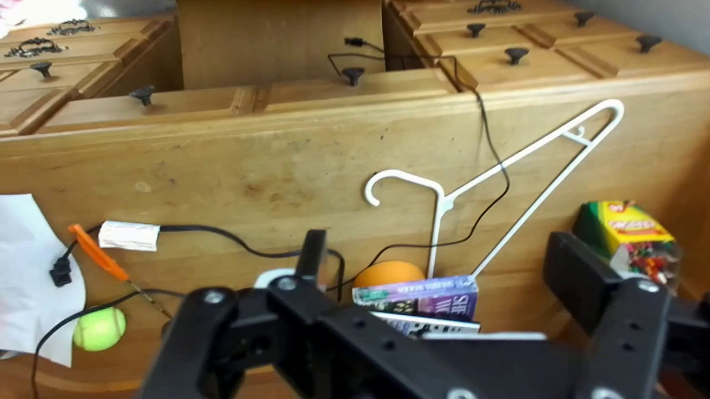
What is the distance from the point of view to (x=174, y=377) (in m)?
0.08

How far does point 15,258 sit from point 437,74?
0.60 m

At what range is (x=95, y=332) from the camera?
561 mm

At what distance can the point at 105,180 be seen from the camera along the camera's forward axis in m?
0.48

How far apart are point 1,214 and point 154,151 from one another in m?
0.21

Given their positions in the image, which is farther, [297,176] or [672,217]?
[672,217]

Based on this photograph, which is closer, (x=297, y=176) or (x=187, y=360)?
(x=187, y=360)

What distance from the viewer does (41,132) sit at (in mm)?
460

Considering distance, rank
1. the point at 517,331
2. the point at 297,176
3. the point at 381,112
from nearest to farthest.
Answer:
the point at 381,112, the point at 297,176, the point at 517,331

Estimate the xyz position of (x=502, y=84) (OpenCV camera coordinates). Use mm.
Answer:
(172, -139, 484)

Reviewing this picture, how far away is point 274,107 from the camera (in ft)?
1.56

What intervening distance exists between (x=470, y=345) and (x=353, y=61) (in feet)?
2.40

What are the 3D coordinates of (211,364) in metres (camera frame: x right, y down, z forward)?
(-0.031, 0.034, 0.085)

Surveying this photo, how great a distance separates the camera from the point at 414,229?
570 mm

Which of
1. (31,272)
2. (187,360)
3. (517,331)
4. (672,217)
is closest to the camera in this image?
(187,360)

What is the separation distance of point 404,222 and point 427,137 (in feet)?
0.44

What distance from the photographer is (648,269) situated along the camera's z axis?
509mm

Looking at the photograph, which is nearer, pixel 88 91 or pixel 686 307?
pixel 686 307

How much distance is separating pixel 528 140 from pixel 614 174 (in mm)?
149

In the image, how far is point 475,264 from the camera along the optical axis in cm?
63.0

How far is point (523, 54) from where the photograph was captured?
547 millimetres

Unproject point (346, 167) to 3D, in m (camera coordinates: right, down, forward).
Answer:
(-0.014, -0.041, 0.495)

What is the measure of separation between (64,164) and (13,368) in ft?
1.40
